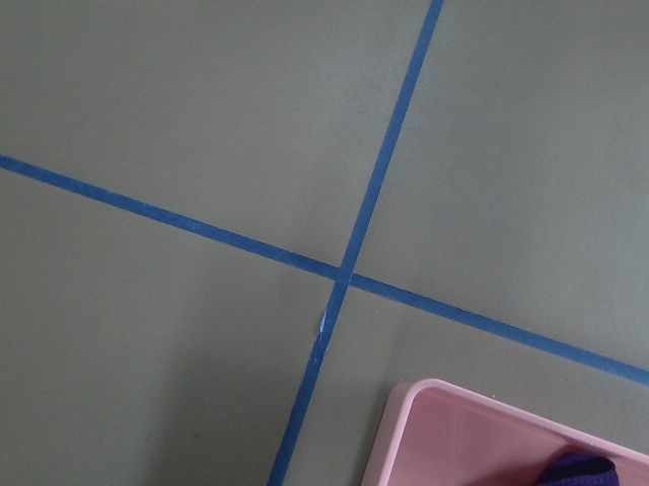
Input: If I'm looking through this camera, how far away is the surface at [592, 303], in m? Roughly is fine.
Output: 0.35
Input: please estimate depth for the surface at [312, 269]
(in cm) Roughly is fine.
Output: 35
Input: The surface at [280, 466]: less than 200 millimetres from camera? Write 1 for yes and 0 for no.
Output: 0
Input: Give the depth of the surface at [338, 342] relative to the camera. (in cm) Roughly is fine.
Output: 34
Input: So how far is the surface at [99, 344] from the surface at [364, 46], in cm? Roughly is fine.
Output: 31
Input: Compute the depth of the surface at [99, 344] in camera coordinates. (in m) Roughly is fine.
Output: 0.34
